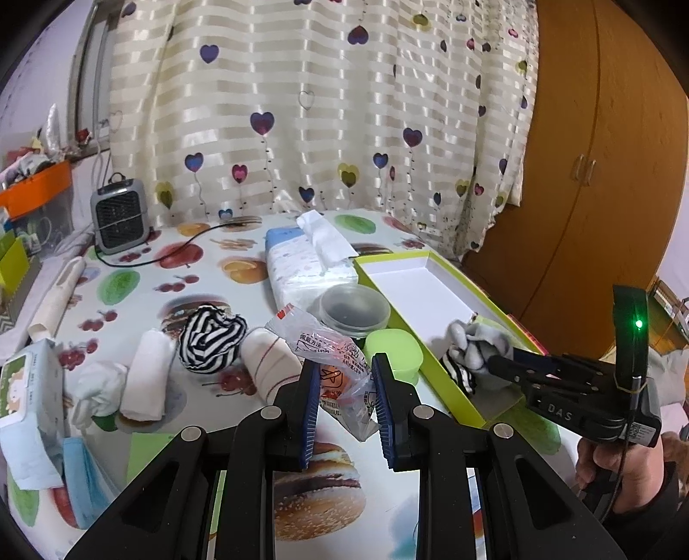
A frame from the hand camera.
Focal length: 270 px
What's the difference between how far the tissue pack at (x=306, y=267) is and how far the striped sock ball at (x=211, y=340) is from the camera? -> Approx. 4.8cm
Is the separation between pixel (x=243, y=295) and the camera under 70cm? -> Yes
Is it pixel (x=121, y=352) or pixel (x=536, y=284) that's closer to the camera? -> Pixel (x=121, y=352)
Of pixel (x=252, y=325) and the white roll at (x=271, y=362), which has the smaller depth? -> The white roll at (x=271, y=362)
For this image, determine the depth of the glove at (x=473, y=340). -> Approx. 22.8cm
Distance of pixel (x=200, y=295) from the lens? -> Approx. 31.9cm
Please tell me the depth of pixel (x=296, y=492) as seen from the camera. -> Approx. 15.8cm
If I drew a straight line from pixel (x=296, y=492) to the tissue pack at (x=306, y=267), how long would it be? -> Approx. 21.5cm
